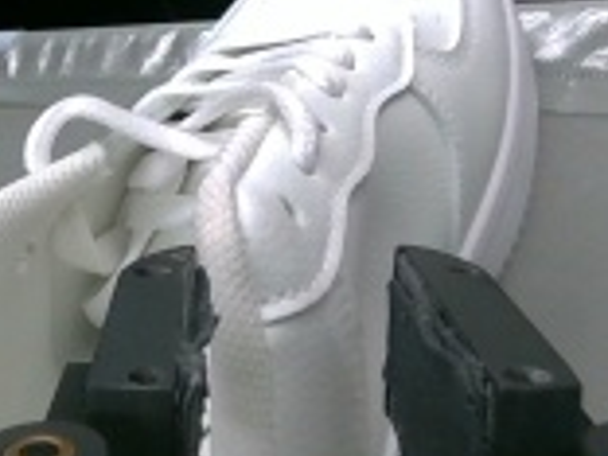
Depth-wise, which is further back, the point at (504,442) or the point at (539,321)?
The point at (539,321) lies farther out.
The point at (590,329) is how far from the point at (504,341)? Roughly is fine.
About 14 centimetres.
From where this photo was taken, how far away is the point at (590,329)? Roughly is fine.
21 centimetres.
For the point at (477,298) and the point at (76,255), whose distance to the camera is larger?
The point at (76,255) is further away.
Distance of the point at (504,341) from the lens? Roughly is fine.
I'd say 8 centimetres.
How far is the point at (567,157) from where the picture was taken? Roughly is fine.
I'd say 24 centimetres.
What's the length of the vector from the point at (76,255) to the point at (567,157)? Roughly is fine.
Looks like 15 centimetres.
